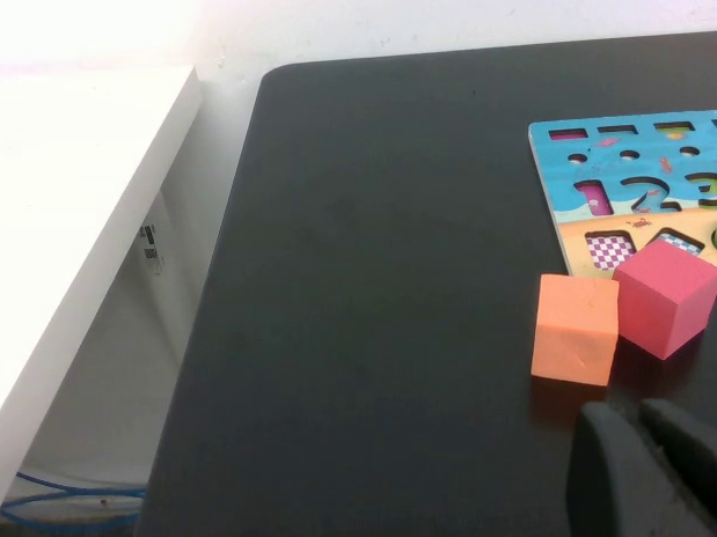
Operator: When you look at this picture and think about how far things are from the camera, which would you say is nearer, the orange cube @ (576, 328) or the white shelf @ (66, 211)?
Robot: The orange cube.
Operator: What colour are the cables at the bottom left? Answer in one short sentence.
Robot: The cables are blue.
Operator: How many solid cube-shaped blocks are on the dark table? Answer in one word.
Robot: Two
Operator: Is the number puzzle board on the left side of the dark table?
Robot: No, it's on the right side.
